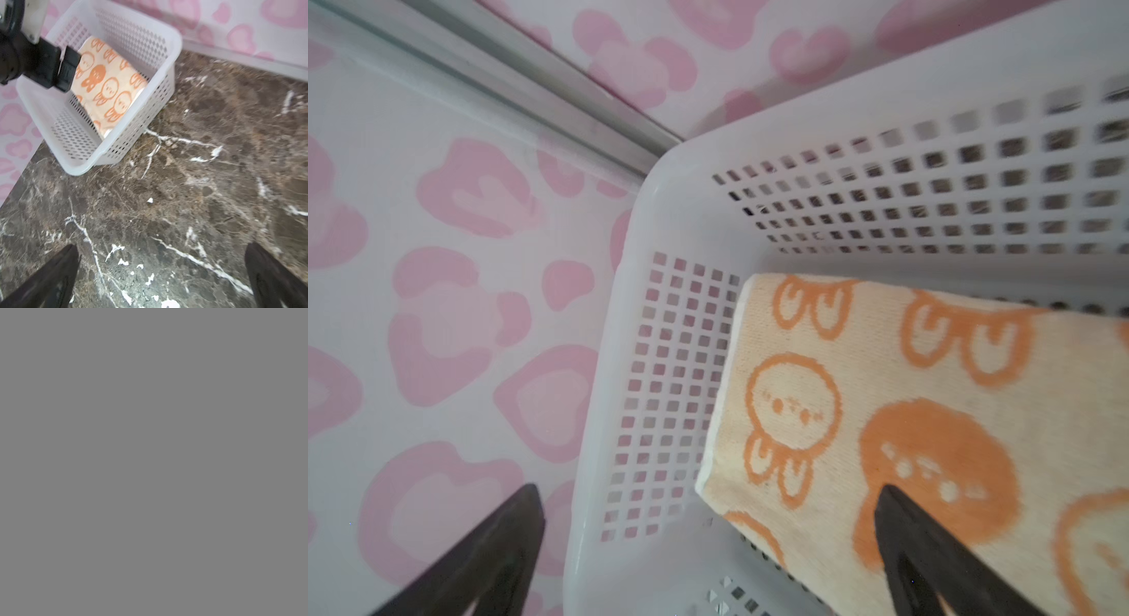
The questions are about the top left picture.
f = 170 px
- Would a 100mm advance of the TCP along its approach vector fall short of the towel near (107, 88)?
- yes
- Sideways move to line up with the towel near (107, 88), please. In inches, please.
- That's 4.2in left.
